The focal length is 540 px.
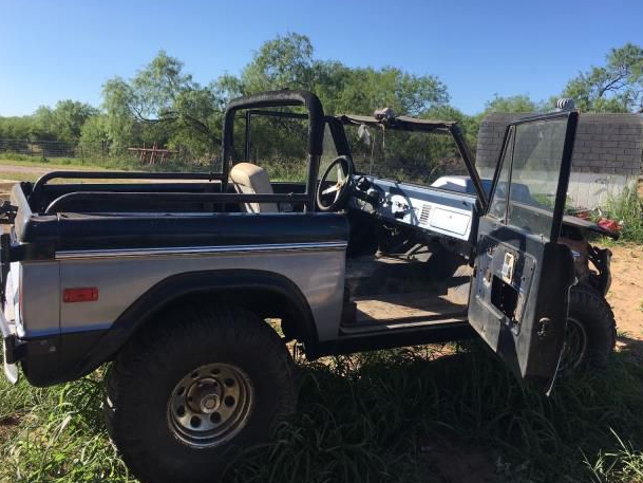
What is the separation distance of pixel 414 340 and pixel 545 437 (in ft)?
3.19

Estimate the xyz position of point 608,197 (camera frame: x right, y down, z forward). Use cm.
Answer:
(598, -92, 1125)

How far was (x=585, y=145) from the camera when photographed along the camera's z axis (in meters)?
11.7

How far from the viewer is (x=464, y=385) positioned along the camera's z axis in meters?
3.55

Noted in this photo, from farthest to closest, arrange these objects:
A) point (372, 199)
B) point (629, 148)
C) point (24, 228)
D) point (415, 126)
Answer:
point (629, 148) → point (372, 199) → point (415, 126) → point (24, 228)

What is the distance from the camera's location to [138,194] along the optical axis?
2822 millimetres

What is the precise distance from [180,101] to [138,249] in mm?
27684

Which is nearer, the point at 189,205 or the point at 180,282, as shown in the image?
the point at 180,282

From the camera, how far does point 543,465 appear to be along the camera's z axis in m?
3.03

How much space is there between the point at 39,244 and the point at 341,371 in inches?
82.6

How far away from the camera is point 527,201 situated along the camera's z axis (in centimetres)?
295

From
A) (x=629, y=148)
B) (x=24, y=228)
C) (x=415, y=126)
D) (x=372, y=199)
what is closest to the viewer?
(x=24, y=228)

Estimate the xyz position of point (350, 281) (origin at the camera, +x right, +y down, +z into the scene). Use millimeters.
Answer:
(225, 317, 4250)

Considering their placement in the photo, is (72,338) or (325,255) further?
(325,255)

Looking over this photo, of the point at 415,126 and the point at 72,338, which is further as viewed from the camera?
the point at 415,126

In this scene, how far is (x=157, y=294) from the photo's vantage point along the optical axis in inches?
96.3

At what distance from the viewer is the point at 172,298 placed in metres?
2.47

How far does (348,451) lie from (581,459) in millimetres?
1381

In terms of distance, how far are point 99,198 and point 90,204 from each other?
37.6 inches

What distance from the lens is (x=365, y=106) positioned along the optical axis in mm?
22589

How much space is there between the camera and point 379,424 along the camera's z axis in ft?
10.5

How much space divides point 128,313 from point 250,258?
623 mm

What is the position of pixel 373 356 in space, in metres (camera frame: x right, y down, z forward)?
(0.36, 0.81, 3.78)
